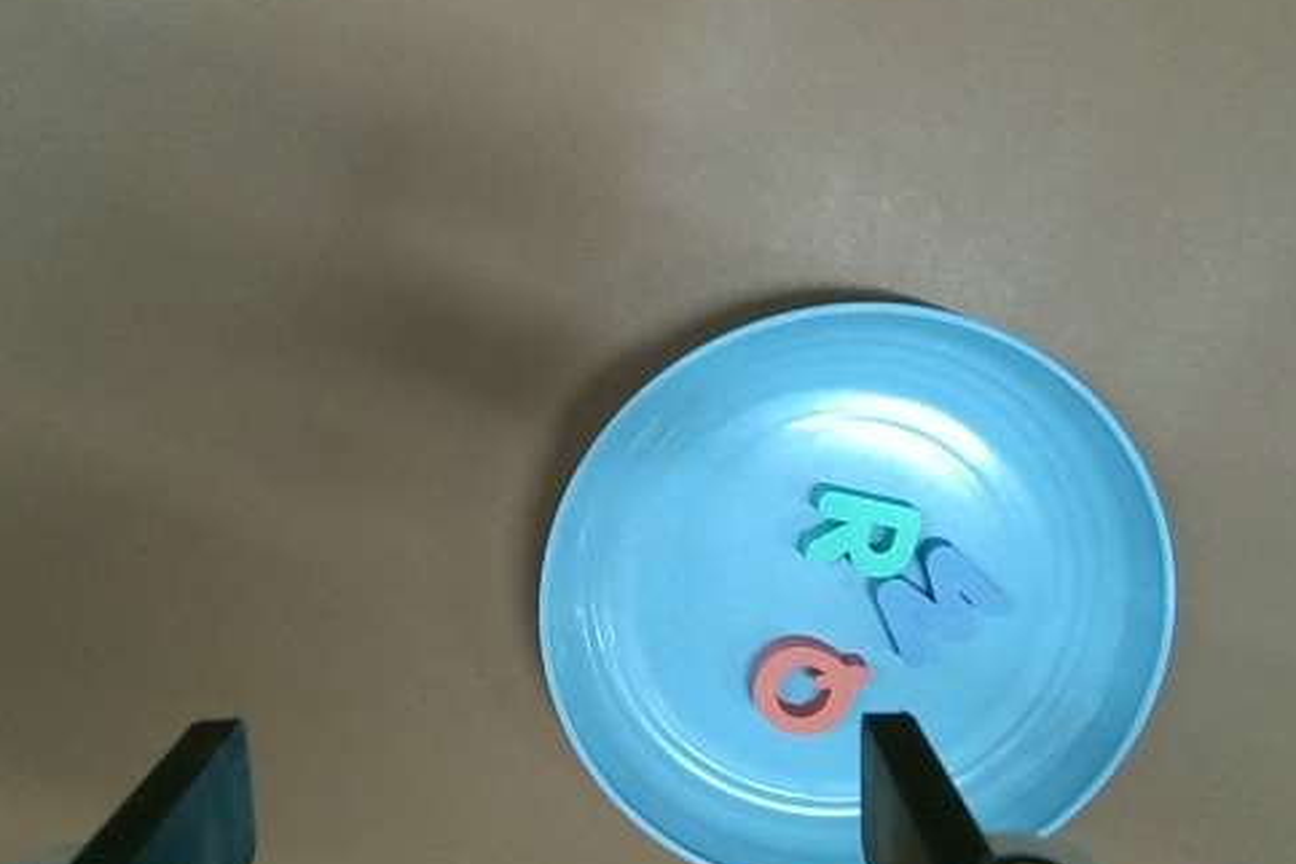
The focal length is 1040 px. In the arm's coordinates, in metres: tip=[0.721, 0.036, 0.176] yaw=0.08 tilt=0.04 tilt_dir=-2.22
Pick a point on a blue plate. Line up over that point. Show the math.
Blue plate: at (688, 481)
Where the gripper would land: (600, 471)
Gap right in the image ≈ 0.028 m
Gap up in the image ≈ -0.007 m
Image right, in the arm's axes = (cos(yaw), sin(yaw)) = (cos(0.08), sin(0.08)) = (0.997, 0.080)
Image up, in the arm's axes = (-sin(yaw), cos(yaw)) = (-0.080, 0.997)
Move = gap right * image right + gap up * image up = 0.028 * (0.997, 0.080) + (-0.007) * (-0.080, 0.997) = (0.028, -0.005) m
New position = tip + move = (0.721, 0.036) + (0.028, -0.005) = (0.749, 0.031) m
Length of the move = sqrt(0.028^2 + (-0.005)^2) = 0.028 m
Lined up to begin with (within 0.02 m)? 0.028 >= 0.02, so no
